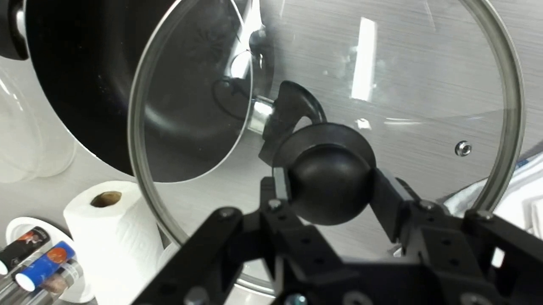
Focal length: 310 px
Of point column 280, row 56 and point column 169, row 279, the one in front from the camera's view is point column 169, row 279.
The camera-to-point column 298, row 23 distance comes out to 326mm.
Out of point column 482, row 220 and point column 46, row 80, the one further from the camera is point column 46, row 80.
